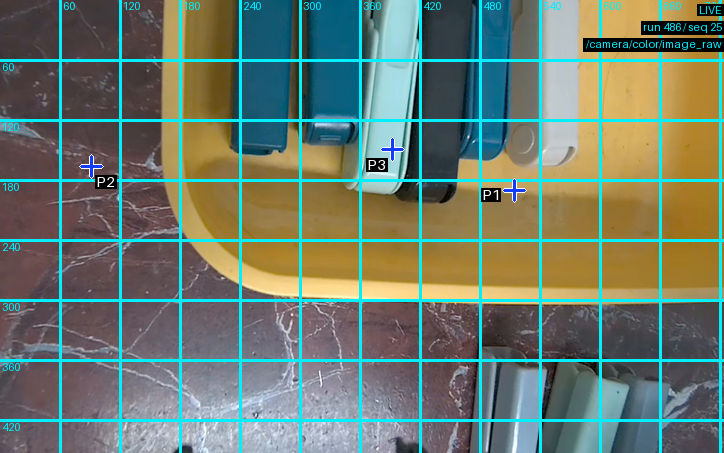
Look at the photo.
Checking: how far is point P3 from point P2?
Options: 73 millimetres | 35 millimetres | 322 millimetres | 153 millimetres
153 millimetres
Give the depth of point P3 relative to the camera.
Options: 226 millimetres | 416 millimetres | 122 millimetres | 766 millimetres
226 millimetres
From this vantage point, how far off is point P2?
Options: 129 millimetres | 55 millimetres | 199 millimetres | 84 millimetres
199 millimetres
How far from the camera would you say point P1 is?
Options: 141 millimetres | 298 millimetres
298 millimetres
